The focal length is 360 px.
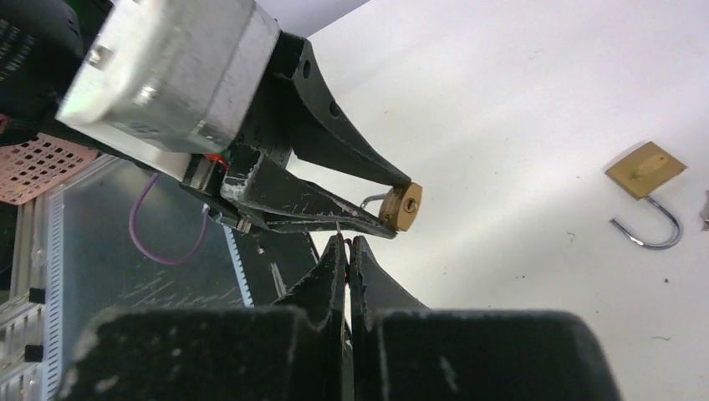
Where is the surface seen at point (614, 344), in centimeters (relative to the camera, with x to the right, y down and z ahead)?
(28.7, 15.6, 39.1)

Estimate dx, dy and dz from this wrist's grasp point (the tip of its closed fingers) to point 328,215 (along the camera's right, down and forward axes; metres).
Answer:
(-0.011, -0.010, 0.037)

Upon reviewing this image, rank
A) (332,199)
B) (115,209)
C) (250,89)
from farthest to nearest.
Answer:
(115,209), (332,199), (250,89)

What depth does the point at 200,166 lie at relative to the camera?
0.471ft

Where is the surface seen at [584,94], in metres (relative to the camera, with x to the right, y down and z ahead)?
(0.337, -0.156, 0.522)

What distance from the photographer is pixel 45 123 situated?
152 millimetres

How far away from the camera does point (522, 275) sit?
447 mm

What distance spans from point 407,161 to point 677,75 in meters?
0.385

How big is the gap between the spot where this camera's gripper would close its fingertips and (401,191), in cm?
8.4

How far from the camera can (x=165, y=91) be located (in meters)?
0.081

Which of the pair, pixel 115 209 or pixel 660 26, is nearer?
pixel 660 26

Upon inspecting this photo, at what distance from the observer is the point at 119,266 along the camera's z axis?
64.3 centimetres

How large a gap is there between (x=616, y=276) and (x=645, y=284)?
2.8 centimetres

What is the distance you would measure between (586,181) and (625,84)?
16.8 centimetres

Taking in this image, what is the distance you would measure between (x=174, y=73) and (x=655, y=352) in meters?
0.504

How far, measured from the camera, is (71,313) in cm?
62.8

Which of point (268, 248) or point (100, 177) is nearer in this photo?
point (268, 248)

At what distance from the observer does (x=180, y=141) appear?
9.8 cm

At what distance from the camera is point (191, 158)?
0.468 ft

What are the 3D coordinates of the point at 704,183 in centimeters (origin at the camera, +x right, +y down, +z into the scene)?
(42.1, -2.2, 43.0)

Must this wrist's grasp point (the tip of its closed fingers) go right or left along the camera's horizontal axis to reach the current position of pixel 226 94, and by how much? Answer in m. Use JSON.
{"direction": "left", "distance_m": 0.031}

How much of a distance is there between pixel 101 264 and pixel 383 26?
2.279ft

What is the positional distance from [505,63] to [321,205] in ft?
1.745

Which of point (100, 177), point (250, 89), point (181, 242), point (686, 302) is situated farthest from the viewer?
point (100, 177)

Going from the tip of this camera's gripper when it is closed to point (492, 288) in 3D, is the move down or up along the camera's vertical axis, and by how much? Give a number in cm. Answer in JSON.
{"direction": "down", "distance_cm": 9.2}

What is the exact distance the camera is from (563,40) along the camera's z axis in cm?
57.1
